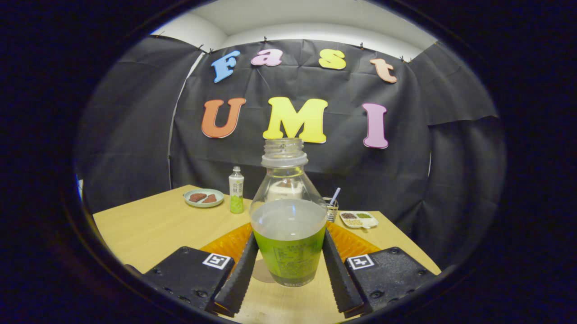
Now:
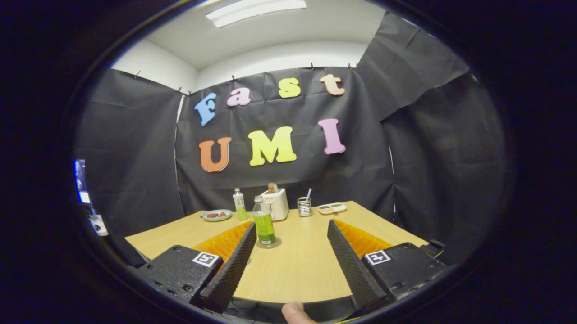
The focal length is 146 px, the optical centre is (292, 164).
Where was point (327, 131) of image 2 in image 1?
[372, 118]
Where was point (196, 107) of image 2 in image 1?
[214, 63]
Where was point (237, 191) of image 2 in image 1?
[236, 171]
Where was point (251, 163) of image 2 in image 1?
[265, 135]
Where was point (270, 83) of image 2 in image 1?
[309, 50]
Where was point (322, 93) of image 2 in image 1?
[371, 75]
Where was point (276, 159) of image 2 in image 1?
[298, 136]
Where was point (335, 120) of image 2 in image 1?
[383, 109]
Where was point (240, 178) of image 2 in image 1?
[246, 152]
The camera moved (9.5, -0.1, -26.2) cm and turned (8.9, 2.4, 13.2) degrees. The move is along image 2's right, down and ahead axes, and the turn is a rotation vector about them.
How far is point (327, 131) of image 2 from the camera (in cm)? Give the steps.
Same point in image 1: (372, 118)
Lens distortion: too large to triangulate
Estimated depth ~ 102.6 cm
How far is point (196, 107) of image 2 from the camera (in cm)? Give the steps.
Same point in image 1: (214, 63)
Lens distortion: too large to triangulate
Estimated depth ~ 115.7 cm
